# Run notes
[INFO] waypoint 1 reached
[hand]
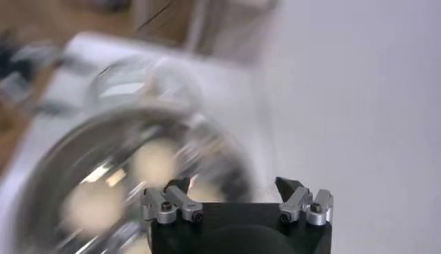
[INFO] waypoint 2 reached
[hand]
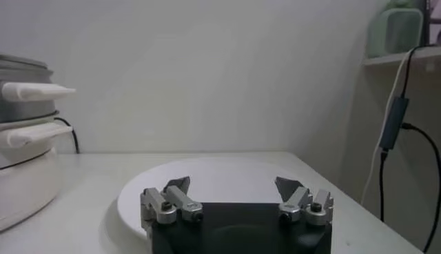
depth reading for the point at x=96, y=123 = 641 millimetres
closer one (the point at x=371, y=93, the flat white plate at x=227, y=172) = the flat white plate at x=227, y=172
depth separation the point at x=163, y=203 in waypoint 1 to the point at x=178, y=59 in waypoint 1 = 578 millimetres
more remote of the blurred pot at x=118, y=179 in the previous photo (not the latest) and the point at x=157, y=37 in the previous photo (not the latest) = the point at x=157, y=37 in the previous photo (not the latest)
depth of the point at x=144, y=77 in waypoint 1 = 650 millimetres
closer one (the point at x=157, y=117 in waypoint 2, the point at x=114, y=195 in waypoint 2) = the point at x=114, y=195 in waypoint 2
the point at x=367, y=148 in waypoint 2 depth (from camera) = 753 millimetres
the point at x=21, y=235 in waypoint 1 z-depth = 259 millimetres
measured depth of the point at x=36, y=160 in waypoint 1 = 472 millimetres
